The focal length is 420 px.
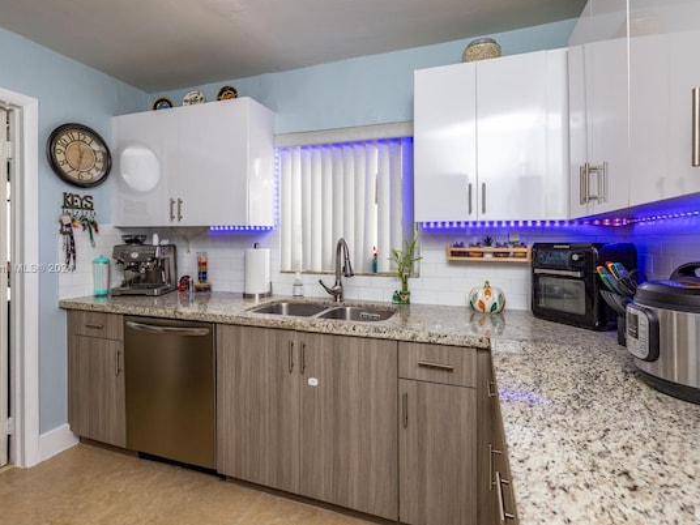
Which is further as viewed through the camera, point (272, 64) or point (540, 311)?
point (272, 64)

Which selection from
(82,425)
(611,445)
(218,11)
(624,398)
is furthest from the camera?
(82,425)

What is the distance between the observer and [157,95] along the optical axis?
317 cm

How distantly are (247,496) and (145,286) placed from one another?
4.96 feet

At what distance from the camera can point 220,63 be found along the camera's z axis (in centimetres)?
269

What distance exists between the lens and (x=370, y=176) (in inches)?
106

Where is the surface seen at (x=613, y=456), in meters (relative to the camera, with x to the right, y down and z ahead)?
(0.48, 0.35, 0.79)

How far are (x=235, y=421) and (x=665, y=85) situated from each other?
6.96 ft

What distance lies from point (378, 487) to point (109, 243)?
7.92ft

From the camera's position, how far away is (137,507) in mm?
2004

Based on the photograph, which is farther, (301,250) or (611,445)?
(301,250)

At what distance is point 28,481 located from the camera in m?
2.19

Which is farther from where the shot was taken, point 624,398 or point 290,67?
point 290,67

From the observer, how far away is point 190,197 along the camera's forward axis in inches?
106

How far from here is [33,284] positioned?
2345 mm

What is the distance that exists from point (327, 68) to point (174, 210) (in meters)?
1.38

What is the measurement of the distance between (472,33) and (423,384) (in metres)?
1.95

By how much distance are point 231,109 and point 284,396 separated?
1747 millimetres

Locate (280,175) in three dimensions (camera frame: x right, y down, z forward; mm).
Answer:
(-488, -599, 2865)

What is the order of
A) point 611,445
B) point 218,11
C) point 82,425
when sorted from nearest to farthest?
1. point 611,445
2. point 218,11
3. point 82,425

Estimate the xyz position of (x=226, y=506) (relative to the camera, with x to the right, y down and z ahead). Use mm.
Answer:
(-622, 1223, 2041)

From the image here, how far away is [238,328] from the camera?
2.11 metres

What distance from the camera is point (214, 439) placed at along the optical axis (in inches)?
85.9
